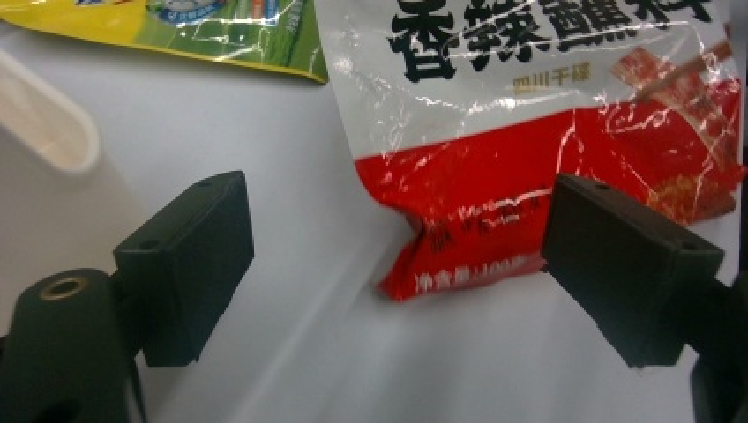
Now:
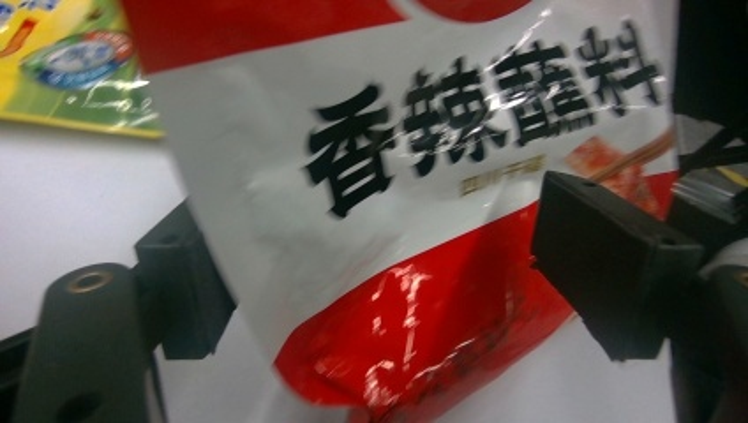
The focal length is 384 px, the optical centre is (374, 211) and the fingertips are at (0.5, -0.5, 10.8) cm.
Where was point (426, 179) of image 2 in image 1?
[482, 73]
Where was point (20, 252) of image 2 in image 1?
[144, 150]
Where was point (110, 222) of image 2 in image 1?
[212, 133]
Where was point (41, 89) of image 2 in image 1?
[161, 24]
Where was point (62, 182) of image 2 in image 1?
[175, 101]
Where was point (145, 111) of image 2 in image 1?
[241, 45]
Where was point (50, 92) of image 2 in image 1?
[167, 27]
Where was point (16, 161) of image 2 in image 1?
[141, 84]
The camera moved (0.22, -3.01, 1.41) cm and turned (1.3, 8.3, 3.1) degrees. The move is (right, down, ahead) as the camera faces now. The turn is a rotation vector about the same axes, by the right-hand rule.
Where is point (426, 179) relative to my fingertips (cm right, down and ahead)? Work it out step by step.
Match in image 1: (482, 73)
Lens distortion: small
Corrected for the turn = (482, 73) rotated by (-1.3, -8.3, -3.1) degrees = (416, 82)
Disparity in y = 82 − 179 = -97 px
Pixels from centre = 82 − 211 = -129 px
Depth = (focal length × move down − pixels from centre × move ahead) / disparity = (384 × (-3.01) − (-129) × 1.41) / (-97) = (-1155.84 − (-181.89)) / (-97) = -973.95 / (-97) = 10.0 cm
Right of the camera = (x − centre x) × depth / focal length = (426 − 374) × 10.0 / 384 = 1.4 cm
Down from the camera = (y − centre y) × depth / focal length = (179 − 211) × 10.0 / 384 = -0.8 cm
Offset = (right, down, depth) − fingertips = (1.4, -0.8, 10.0) − (0.5, -0.5, 10.8) = (0.9, -0.3, -0.8) cm
Between the fingers? yes
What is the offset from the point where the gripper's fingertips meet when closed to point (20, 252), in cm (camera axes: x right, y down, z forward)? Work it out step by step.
Match in image 1: (144, 150)
Lens distortion: small
Corrected for the turn = (144, 150) rotated by (-1.3, -8.3, -3.1) degrees = (58, 168)
Disparity in y = 168 − 252 = -84 px
Pixels from centre = 168 − 211 = -43 px
Depth = (focal length × move down − pixels from centre × move ahead) / disparity = (384 × (-3.01) − (-43) × 1.41) / (-84) = (-1155.84 − (-60.63)) / (-84) = -1095.21 / (-84) = 13.0 cm
Right of the camera = (x − centre x) × depth / focal length = (20 − 374) × 13.0 / 384 = -12.0 cm
Down from the camera = (y − centre y) × depth / focal length = (252 − 211) × 13.0 / 384 = 1.4 cm
Offset = (right, down, depth) − fingertips = (-12.0, 1.4, 13.0) − (0.5, -0.5, 10.8) = (-12.5, 1.9, 2.2) cm
Between the fingers? no
